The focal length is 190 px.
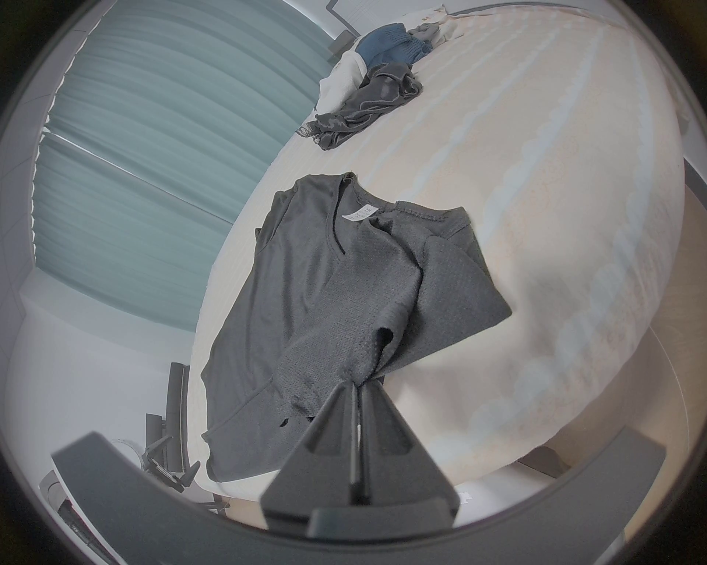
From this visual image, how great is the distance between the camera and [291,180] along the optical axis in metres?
0.449

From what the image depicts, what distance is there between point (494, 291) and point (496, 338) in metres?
0.024

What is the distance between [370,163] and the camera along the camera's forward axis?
21.7 cm

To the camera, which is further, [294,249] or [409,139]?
[294,249]

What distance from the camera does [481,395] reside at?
0.077m

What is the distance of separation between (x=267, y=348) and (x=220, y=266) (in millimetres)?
893

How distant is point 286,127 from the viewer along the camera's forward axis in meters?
1.156

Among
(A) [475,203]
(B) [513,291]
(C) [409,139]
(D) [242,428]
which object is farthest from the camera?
(D) [242,428]

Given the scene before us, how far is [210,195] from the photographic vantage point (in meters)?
1.239

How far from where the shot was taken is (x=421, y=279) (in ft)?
0.340

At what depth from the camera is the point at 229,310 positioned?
0.434 meters

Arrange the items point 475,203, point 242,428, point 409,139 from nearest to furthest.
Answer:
point 475,203
point 409,139
point 242,428

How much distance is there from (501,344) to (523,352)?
0.039 feet

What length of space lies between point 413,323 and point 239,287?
0.441 metres

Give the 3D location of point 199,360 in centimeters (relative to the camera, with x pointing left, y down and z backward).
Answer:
(59.6, 30.3, -58.6)

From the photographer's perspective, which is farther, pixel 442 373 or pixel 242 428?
pixel 242 428

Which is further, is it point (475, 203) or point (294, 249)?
point (294, 249)

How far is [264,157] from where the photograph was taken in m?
1.242

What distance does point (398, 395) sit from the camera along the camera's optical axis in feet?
0.339

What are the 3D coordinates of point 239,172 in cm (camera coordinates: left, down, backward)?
(89.3, -86.3, -123.2)

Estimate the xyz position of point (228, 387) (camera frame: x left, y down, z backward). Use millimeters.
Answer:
(227, 191, -284)

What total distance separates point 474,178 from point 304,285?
190mm

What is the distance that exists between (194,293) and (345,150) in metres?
2.268
